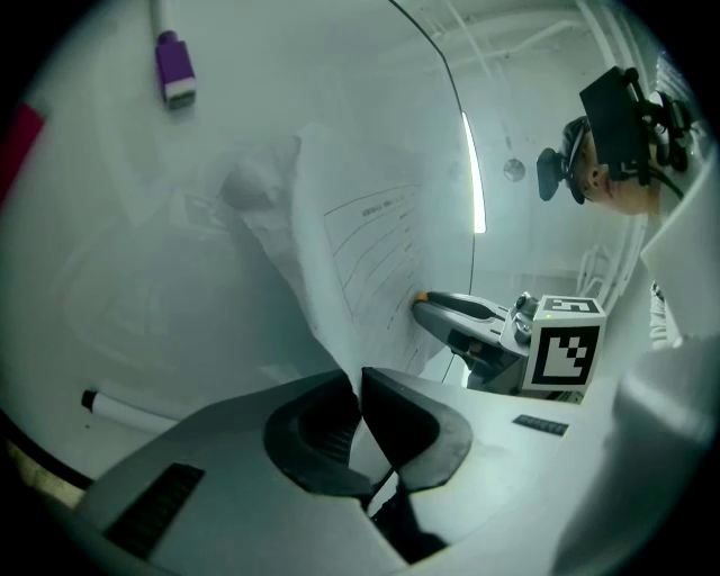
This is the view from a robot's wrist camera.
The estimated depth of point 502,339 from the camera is 130 millimeters.
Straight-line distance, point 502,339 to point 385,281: 127 millimeters.
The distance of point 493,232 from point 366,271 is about 2115 millimeters.
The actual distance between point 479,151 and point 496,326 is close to 1867 millimeters.
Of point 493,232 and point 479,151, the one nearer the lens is point 479,151.
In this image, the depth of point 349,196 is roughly 122 millimeters.
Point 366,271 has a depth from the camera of 138 millimeters.
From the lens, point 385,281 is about 155 millimeters away.
